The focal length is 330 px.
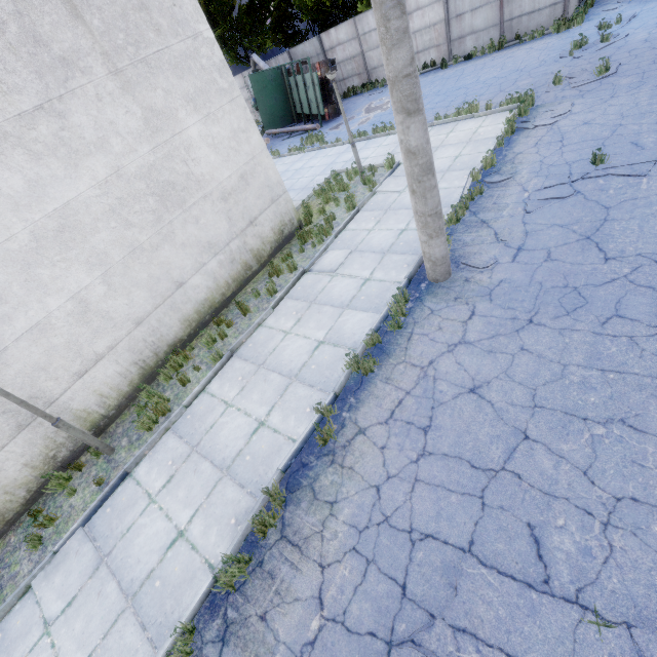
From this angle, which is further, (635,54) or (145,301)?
(635,54)

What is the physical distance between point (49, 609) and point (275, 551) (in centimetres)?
381

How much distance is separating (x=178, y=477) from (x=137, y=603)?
1.71m

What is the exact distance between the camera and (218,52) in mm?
7895

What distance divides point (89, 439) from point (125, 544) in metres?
2.28

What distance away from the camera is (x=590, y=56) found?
11.9 meters

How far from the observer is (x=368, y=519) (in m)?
4.23

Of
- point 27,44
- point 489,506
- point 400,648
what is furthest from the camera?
point 27,44

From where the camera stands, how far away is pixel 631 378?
4.22 metres

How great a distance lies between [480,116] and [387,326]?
410 inches

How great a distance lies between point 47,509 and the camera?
648 cm

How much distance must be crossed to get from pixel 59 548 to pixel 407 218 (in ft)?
33.3

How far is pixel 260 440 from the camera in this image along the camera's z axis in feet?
18.7

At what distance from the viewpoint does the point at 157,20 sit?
22.4ft

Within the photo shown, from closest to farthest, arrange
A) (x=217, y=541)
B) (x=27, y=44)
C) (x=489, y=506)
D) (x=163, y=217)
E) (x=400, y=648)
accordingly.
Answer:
(x=400, y=648)
(x=489, y=506)
(x=217, y=541)
(x=27, y=44)
(x=163, y=217)

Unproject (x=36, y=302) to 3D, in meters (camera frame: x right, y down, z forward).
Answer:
(-5.50, -0.49, 6.18)

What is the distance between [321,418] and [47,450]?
586 cm

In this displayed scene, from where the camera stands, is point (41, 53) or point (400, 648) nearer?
point (400, 648)

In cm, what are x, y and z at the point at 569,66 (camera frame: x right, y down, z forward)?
(885, -964, 1208)

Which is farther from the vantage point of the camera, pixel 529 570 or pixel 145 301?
pixel 145 301

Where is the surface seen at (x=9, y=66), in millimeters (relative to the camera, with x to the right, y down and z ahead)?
(-5231, -4304, 5391)

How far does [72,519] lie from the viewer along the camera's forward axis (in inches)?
239

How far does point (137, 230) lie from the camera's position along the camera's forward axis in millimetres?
7258
